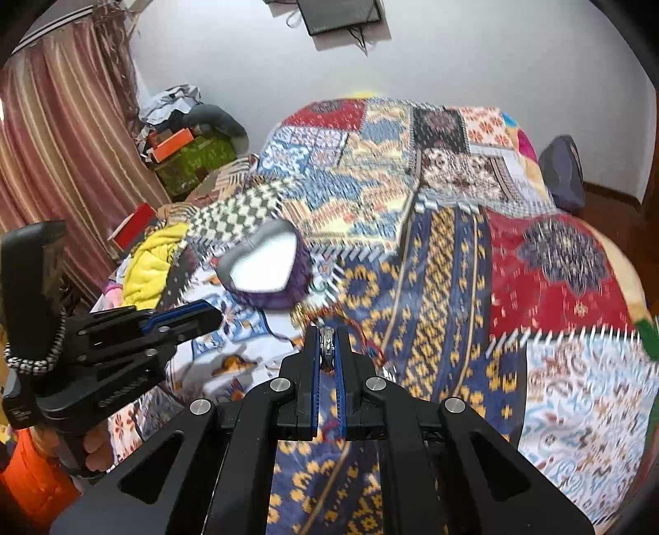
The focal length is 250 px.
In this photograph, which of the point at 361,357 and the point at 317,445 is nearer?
the point at 361,357

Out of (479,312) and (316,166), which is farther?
(316,166)

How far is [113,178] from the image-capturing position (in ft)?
4.234

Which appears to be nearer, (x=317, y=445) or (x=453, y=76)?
(x=317, y=445)

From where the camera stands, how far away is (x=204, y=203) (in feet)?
3.297

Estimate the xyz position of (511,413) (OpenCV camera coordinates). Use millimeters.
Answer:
(111, 83, 99)

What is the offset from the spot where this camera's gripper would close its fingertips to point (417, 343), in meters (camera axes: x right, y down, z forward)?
(0.078, 0.022, 0.064)

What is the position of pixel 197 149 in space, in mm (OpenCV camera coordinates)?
(-814, -808, 1389)

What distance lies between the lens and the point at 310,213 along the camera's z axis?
315mm

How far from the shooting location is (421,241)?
0.783 ft

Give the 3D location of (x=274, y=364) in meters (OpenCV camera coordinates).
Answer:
(-0.041, 0.081, 0.209)

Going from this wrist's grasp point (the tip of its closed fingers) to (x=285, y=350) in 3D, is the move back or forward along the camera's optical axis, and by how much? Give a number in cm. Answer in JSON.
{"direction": "forward", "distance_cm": 8.9}

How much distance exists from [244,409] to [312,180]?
0.353m

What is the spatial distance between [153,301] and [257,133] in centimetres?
153.5

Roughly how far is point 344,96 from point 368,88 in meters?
0.152

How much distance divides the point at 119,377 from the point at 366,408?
114 millimetres

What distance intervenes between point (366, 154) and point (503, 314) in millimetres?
504

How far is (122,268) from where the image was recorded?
0.749m

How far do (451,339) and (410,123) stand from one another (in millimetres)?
600

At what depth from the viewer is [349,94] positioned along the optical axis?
119.5 cm

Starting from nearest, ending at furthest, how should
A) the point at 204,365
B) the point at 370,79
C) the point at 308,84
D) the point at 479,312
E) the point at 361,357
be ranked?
the point at 361,357 → the point at 479,312 → the point at 204,365 → the point at 370,79 → the point at 308,84

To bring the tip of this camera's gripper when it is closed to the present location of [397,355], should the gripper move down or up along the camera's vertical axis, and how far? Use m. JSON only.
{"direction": "down", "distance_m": 0.030}

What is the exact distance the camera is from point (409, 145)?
53.4 centimetres

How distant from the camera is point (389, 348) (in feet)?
0.636

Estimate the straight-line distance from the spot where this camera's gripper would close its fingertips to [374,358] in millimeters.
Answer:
80

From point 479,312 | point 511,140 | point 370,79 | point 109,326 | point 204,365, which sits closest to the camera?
point 109,326

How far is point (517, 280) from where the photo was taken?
0.582ft
